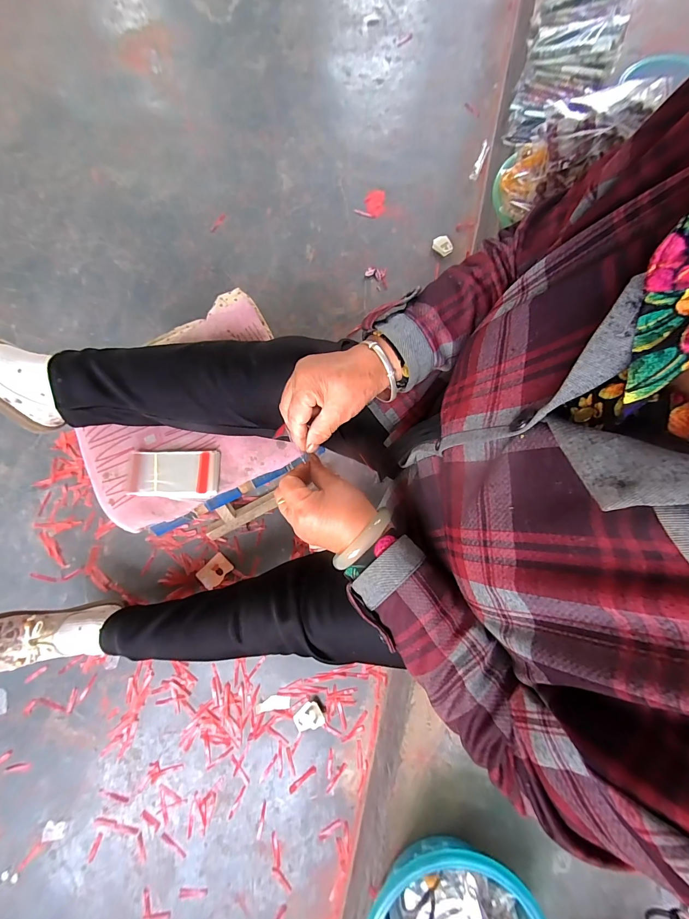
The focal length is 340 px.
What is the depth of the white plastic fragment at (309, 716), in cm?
67.3
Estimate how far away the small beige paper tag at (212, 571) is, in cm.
73.2
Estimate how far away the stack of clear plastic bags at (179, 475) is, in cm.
49.6
